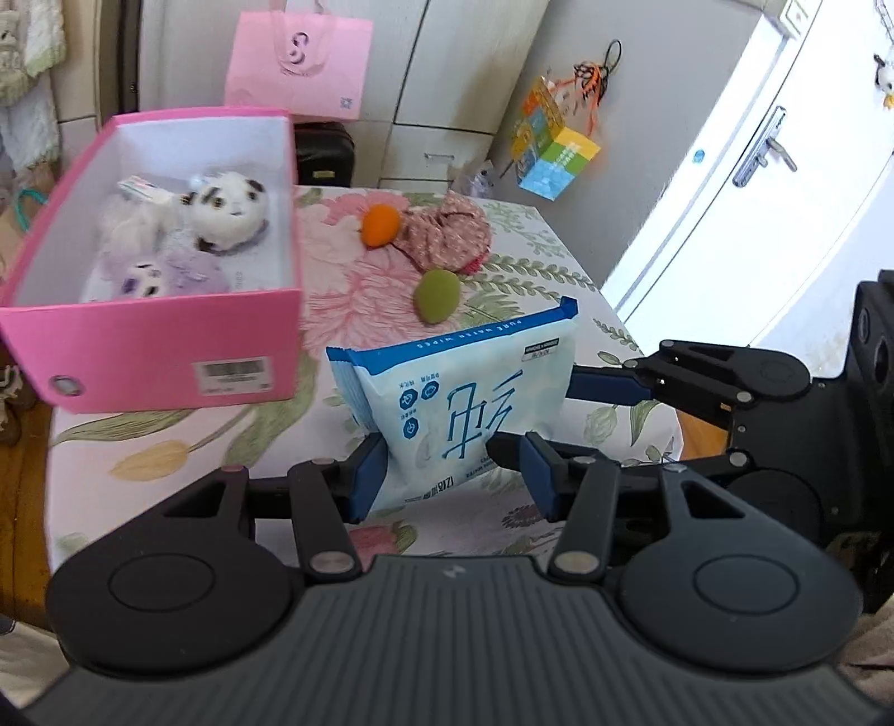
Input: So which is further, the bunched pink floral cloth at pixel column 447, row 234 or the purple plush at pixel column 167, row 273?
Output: The bunched pink floral cloth.
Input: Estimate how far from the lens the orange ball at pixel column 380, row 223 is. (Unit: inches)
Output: 16.1 inches.
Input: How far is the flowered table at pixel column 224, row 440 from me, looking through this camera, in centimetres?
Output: 24.7 centimetres.
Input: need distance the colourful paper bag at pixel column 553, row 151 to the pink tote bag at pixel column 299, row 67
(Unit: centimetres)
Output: 59.1 centimetres.
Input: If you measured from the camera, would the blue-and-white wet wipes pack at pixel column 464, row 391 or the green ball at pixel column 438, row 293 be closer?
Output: The blue-and-white wet wipes pack.
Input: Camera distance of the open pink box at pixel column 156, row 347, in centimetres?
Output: 19.4 centimetres.
